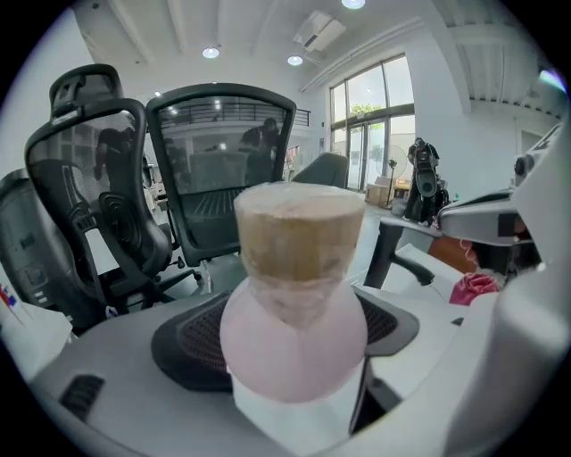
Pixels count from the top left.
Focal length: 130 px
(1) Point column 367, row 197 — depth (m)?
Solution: about 3.355 m
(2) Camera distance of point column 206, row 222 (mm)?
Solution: about 481 mm
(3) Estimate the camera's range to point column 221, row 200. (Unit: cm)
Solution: about 47.9 cm
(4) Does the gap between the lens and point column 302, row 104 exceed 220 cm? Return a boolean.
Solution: true
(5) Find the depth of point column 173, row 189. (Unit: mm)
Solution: about 380 mm
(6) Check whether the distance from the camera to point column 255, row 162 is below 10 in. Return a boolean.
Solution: false
